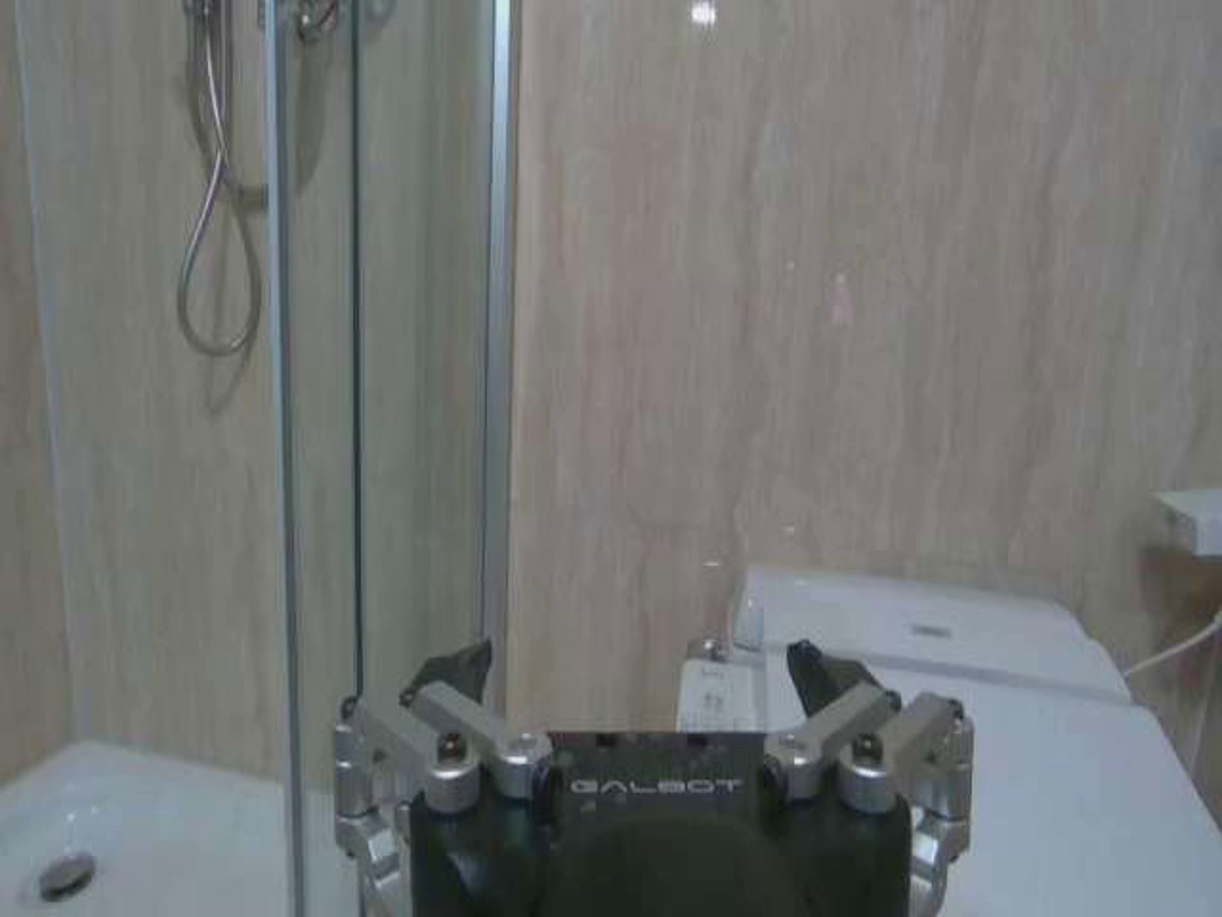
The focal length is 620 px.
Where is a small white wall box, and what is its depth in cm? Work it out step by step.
Pixel: (1194, 511)
Opposite edges: (1189, 491), (1189, 551)
Span in the image = 551 - 491 = 60 px
Actual span ~ 7.5 cm
Depth = focal length * actual span / span in the image = 620 * 7.5 / 60 = 77.5 cm
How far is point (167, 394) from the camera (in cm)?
107.2
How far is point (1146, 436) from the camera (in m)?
0.811
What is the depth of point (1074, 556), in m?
0.842
